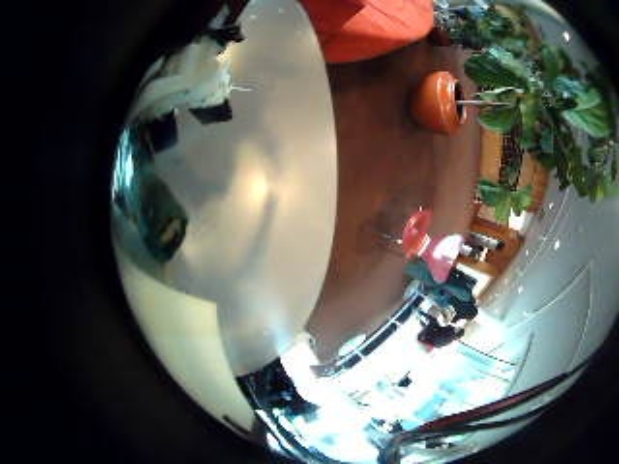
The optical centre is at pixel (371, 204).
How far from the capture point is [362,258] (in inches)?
57.48

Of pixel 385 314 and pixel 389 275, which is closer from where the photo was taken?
pixel 389 275

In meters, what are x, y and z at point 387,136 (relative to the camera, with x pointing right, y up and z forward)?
(0.145, 0.618, 1.234)

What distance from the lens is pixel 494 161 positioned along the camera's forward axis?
4.057m

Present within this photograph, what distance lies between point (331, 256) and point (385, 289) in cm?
132.9

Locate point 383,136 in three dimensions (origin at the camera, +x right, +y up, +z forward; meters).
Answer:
(0.107, 0.602, 1.203)

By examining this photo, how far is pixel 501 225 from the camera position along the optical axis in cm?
572.5

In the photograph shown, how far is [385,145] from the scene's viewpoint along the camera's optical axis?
1250mm

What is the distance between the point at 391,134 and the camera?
1.259m

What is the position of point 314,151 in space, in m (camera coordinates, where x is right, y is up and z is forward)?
(-0.074, 0.068, 0.173)

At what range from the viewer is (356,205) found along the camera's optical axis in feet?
4.005

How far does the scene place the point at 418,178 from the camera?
177.1 centimetres

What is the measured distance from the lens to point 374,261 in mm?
1620

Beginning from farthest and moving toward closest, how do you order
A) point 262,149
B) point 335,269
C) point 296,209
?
1. point 335,269
2. point 296,209
3. point 262,149

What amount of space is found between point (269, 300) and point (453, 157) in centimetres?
303.4

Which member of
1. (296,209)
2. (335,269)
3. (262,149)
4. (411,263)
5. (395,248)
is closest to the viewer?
(262,149)

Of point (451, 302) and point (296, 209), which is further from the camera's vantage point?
point (451, 302)

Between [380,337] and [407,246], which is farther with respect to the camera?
[380,337]

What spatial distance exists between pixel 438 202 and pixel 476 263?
17.992 ft

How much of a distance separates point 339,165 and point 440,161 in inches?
68.34

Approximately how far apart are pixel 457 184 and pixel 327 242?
3.462m

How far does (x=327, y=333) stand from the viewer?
4.705ft

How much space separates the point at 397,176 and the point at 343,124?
77.0 cm
